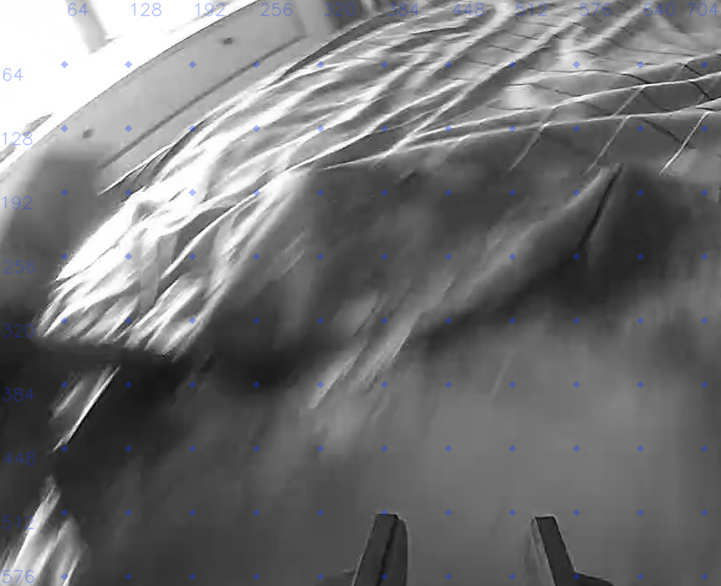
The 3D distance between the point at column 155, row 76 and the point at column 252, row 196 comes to 5.2 feet.
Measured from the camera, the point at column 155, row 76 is 5.8 feet away.
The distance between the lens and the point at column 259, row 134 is 2.1 feet.
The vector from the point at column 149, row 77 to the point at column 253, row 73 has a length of 1.3 feet.
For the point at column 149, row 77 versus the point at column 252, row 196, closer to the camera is the point at column 252, row 196.
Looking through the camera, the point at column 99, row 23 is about 7.6 feet away.
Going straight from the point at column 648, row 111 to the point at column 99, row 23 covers 9.0 feet.
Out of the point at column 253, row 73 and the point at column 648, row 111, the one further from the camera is the point at column 253, row 73.
